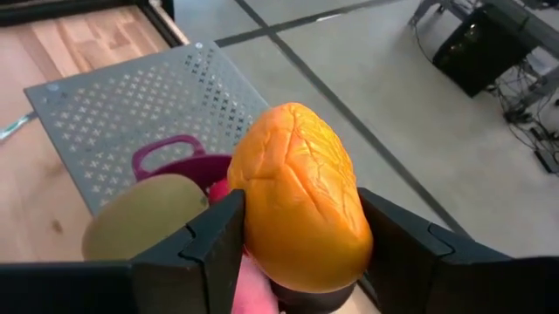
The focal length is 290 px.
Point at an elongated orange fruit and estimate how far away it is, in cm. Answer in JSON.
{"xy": [307, 231], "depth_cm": 8.2}
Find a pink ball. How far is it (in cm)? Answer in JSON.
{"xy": [218, 187], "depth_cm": 20.8}
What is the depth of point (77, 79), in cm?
30.2
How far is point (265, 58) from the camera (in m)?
1.87
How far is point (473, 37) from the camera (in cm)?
205.9
